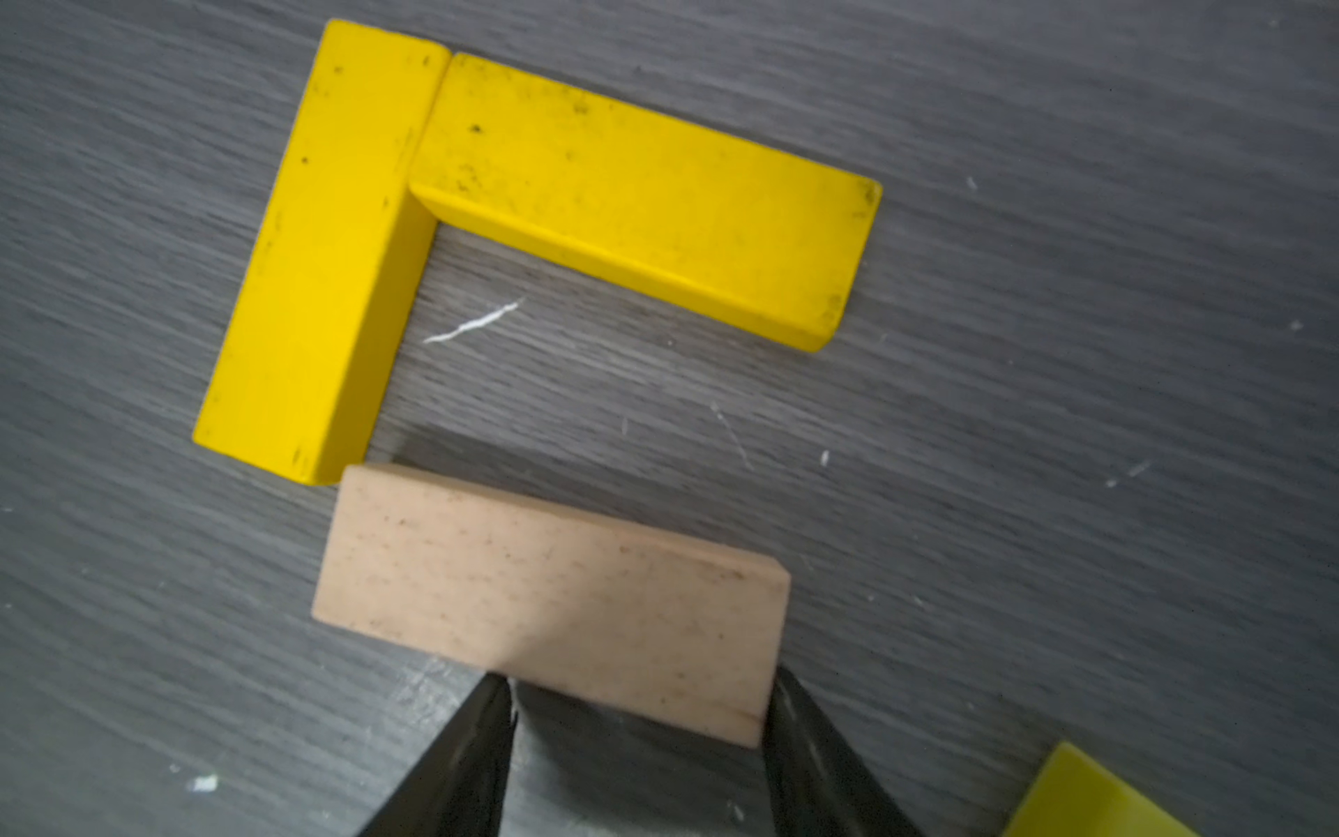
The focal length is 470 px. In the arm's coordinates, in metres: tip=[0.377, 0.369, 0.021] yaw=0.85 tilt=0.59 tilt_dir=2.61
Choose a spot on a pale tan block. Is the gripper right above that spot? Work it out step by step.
Pale tan block: at (551, 593)
Where the gripper would land: (650, 689)
Offset right in the image ≈ -0.017 m
Offset up in the image ≈ 0.020 m
Image right, in the arm's axes = (cos(yaw), sin(yaw)) = (cos(0.85), sin(0.85)) = (0.660, 0.751)
Image up, in the arm's axes = (-sin(yaw), cos(yaw)) = (-0.751, 0.660)
Move = offset right × image right + offset up × image up = -0.017 × (0.660, 0.751) + 0.020 × (-0.751, 0.660) = (-0.026, 0.000) m
New position = tip + move = (0.377, 0.369) + (-0.026, 0.000) = (0.351, 0.369) m
Distance to move = √((-0.026)² + 0.000²) = 0.026 m
Lined up (within 0.02 m)? 0.026 ≥ 0.02, so no
